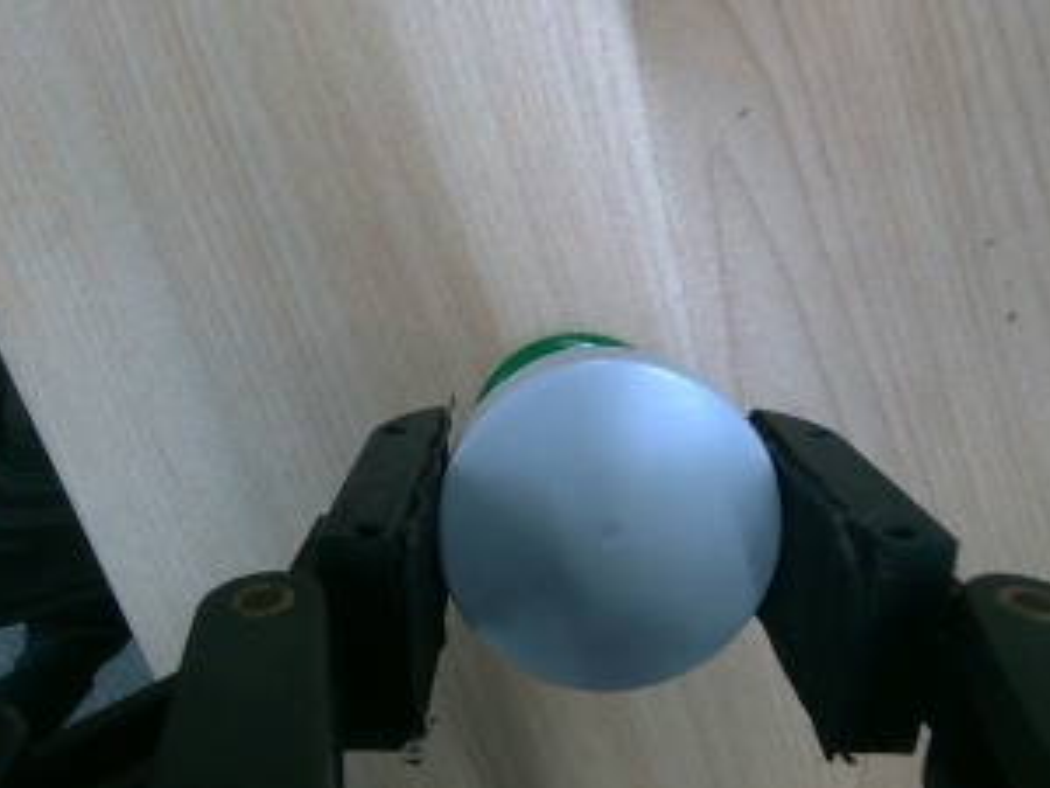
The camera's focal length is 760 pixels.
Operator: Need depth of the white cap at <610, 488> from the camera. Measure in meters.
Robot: 0.081
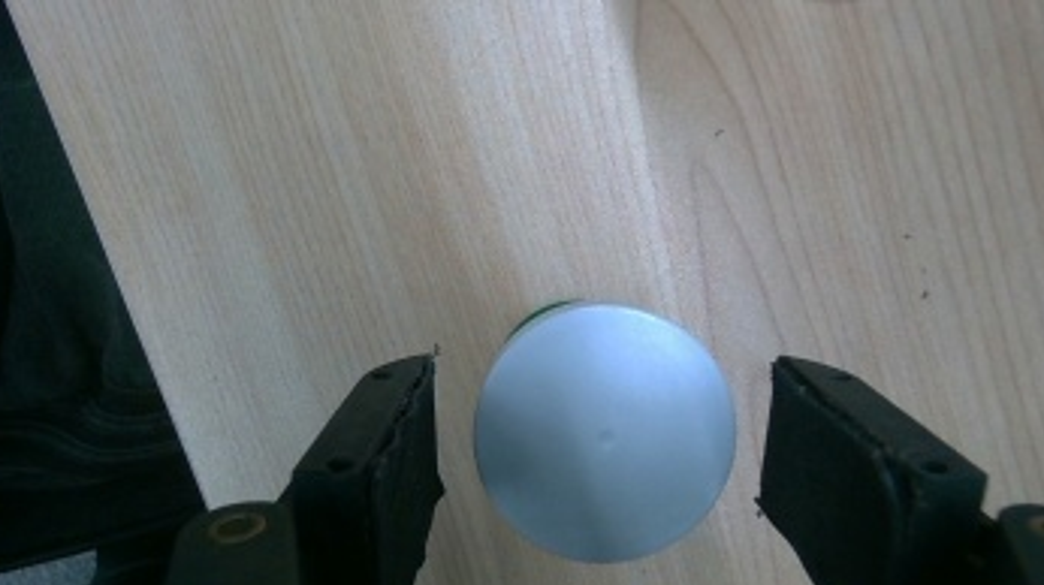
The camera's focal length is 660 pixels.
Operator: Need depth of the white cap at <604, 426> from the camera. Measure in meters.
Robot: 0.098
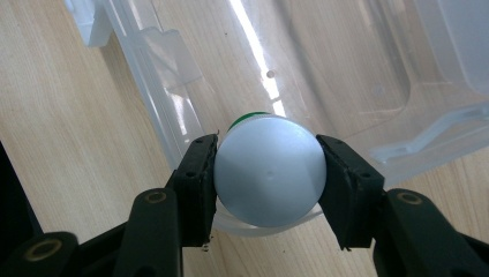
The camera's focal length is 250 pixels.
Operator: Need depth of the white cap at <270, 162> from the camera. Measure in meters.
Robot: 0.082
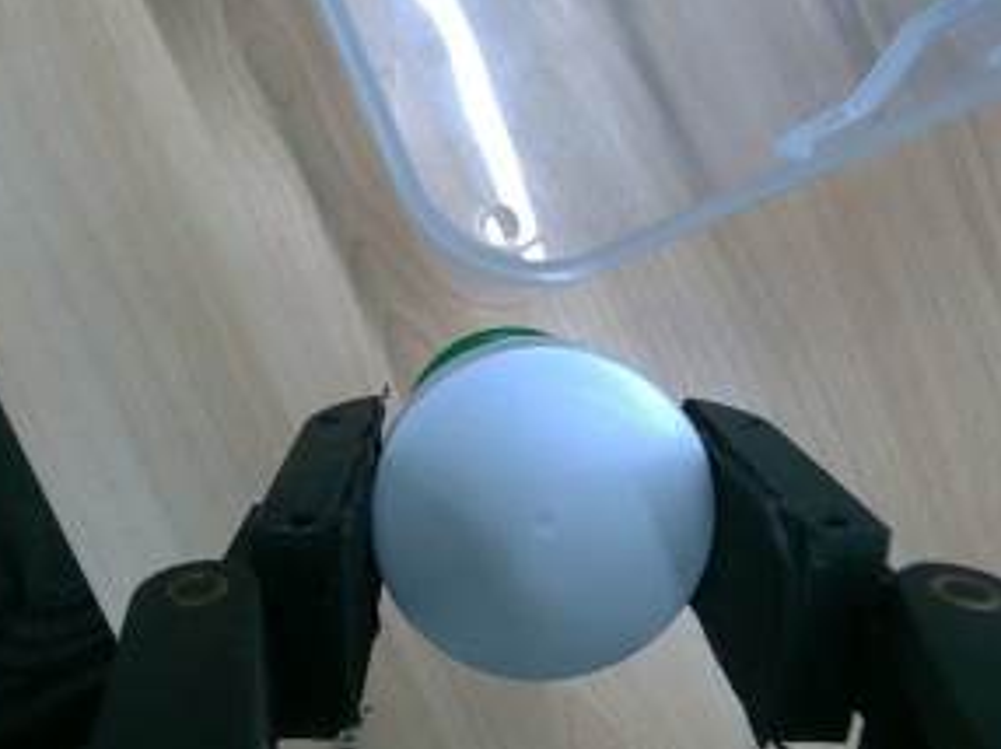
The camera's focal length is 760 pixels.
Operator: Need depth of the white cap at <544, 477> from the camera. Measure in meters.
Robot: 0.082
